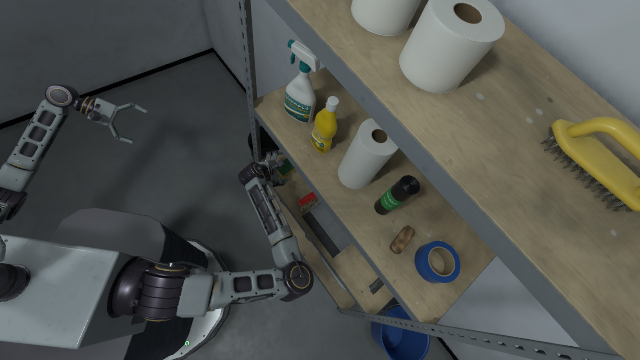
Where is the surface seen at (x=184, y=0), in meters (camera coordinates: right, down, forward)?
(-0.932, -1.234, 1.849)

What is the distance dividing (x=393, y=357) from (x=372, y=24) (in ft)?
5.20

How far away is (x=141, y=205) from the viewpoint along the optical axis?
1717mm

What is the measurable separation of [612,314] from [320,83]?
93.5 cm

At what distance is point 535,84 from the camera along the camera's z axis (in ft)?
1.60

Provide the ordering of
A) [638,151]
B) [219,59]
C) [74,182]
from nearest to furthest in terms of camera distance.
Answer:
[638,151]
[74,182]
[219,59]

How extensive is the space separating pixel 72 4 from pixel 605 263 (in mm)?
2369

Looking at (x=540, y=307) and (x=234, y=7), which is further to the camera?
(x=234, y=7)

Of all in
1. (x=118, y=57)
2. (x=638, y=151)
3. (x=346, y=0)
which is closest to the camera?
(x=638, y=151)

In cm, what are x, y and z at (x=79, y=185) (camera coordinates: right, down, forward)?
(-152.4, 3.5, 170.3)

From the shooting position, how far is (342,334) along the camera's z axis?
1.61 m

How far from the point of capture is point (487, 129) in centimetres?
42.3

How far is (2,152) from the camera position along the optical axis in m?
1.71

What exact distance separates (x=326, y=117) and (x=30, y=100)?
7.128 feet

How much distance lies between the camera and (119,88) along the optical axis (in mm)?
2021

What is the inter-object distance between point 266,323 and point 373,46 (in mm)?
1596

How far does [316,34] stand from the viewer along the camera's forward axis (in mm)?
449

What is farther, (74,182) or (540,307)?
(74,182)

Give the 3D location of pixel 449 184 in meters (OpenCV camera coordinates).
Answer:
(0.186, 0.006, 0.386)

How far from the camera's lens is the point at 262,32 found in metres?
1.46

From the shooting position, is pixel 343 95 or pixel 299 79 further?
pixel 343 95

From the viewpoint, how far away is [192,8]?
1.92 meters

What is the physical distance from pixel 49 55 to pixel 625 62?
2.51 meters
